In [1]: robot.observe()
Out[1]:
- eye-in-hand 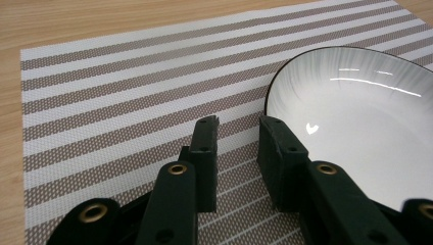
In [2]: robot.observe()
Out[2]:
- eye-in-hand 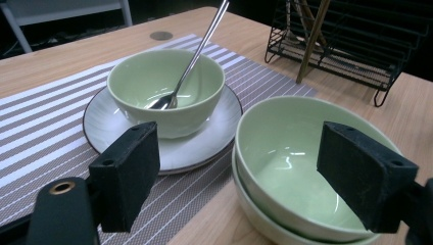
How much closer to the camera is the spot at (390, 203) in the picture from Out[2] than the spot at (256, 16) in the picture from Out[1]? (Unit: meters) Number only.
0.19
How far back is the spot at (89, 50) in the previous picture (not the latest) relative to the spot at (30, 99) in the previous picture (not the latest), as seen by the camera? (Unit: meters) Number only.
0.03
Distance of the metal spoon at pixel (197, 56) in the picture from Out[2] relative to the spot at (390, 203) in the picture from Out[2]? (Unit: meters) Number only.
0.24
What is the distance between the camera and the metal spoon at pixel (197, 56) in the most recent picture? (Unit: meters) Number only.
0.27
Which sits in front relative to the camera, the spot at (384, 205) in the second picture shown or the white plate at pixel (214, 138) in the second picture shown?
spot at (384, 205) in the second picture shown
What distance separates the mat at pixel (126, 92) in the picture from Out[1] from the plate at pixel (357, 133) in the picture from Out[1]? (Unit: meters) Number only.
0.18
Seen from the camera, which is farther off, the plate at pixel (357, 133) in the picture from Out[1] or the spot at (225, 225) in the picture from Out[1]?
plate at pixel (357, 133) in the picture from Out[1]
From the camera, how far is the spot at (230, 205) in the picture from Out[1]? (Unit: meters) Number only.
0.14
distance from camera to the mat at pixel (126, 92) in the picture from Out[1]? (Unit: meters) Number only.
0.17
